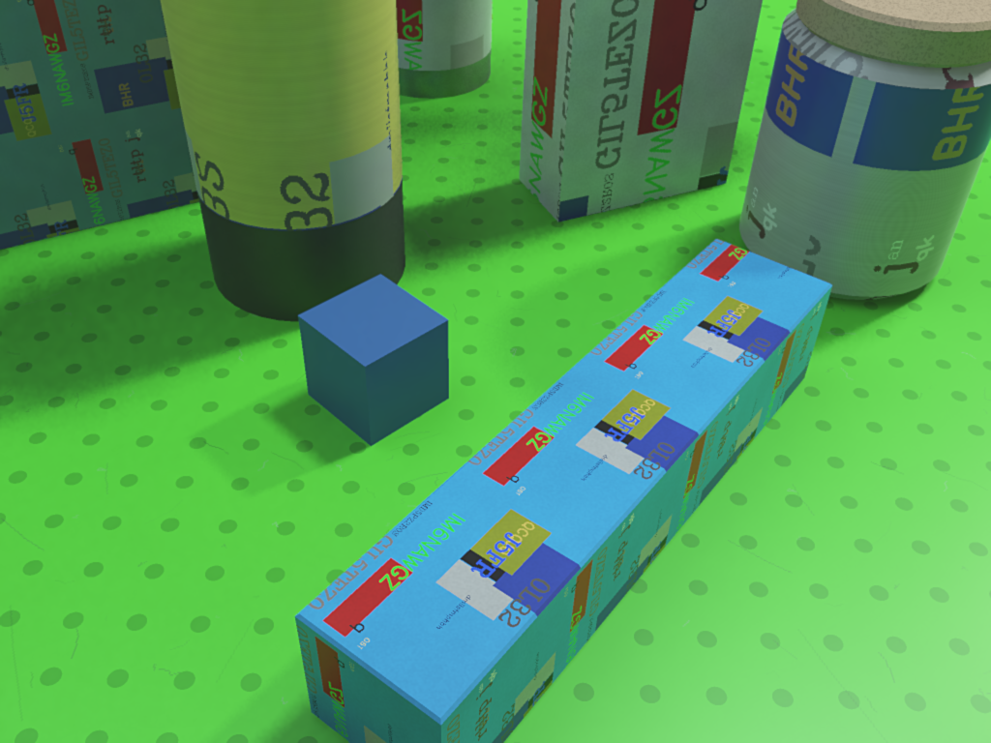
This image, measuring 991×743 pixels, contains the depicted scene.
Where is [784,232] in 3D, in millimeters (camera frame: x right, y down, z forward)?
(111, -53, 385)

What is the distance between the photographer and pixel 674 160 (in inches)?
17.17

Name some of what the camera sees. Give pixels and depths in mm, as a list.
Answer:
- cube (375, 357): 307 mm

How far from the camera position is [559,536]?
245 millimetres

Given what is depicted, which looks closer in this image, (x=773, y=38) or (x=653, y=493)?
(x=653, y=493)

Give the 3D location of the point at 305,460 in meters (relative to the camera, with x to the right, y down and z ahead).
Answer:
(-0.061, 0.029, 0.320)

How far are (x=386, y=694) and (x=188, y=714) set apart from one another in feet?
0.22

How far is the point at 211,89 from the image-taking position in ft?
1.05

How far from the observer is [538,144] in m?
0.43

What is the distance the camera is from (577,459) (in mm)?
266

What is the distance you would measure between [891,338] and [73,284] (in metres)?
0.31

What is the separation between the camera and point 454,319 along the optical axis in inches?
14.87

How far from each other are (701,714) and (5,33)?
12.76 inches

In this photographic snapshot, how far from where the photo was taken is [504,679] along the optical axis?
22.8 cm

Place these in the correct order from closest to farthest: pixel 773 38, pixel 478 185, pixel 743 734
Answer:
pixel 743 734, pixel 478 185, pixel 773 38

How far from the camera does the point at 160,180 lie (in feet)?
1.38

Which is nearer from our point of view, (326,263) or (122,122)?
(326,263)

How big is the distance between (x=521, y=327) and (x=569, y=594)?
5.98 inches
